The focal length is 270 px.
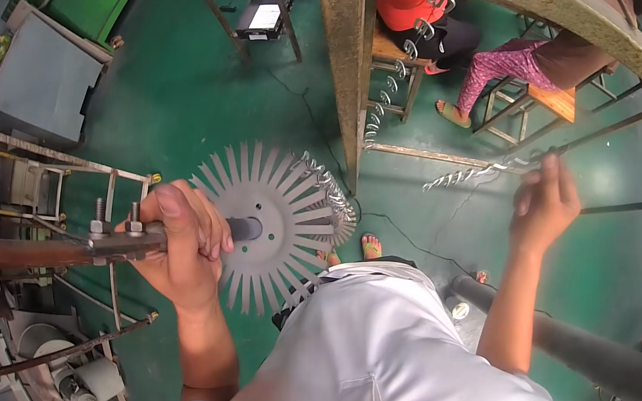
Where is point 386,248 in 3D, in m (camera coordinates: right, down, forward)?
(0.363, 0.271, 1.479)

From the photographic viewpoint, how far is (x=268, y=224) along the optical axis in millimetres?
326

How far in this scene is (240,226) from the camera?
0.331 metres

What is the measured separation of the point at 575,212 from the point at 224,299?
0.450 metres

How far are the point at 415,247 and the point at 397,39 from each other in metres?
1.082

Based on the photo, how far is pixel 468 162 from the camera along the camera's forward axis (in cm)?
117.0

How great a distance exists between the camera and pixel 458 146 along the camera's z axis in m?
1.628

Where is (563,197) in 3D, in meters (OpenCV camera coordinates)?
(0.273, 0.000, 0.219)

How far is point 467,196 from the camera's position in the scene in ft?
4.758

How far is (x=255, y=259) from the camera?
322mm

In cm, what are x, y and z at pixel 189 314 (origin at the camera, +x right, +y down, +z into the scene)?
(-11.5, 9.7, 20.1)

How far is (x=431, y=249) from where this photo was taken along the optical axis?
1447mm

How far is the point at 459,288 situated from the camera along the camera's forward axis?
4.390ft

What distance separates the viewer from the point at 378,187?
59.87 inches
